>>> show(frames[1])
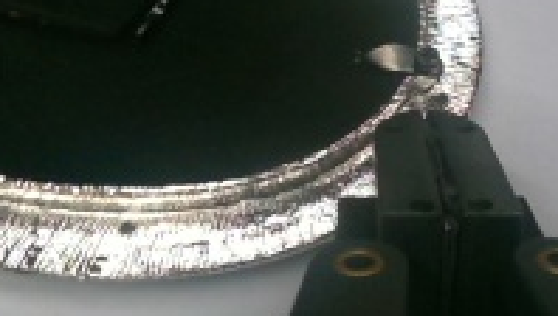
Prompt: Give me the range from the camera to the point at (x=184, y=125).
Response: Approximately 10.9 cm

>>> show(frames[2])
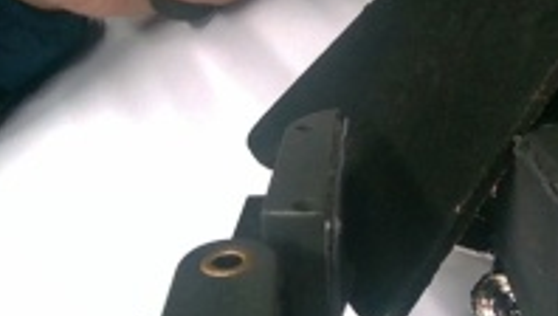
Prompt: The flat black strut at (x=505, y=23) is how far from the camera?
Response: Approximately 9.6 cm

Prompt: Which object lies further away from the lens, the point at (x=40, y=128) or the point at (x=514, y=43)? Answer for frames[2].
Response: The point at (x=40, y=128)

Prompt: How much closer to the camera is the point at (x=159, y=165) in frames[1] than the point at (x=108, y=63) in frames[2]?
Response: 15.8 cm

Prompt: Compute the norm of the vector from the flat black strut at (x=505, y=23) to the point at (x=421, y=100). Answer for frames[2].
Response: Approximately 1.9 cm

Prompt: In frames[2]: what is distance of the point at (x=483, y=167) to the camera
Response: Approximately 8.8 cm

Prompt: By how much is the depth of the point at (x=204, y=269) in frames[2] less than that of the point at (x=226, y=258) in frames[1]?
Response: 3.4 cm

